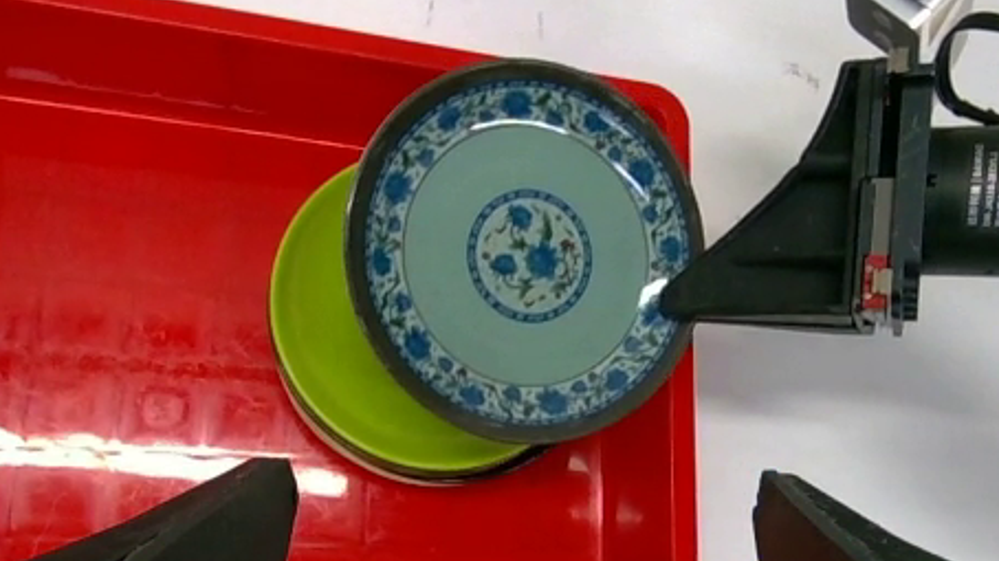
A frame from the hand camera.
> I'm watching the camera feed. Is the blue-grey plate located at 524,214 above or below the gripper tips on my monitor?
above
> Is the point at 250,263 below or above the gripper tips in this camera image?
above
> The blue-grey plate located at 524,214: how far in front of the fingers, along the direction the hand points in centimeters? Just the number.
19.9
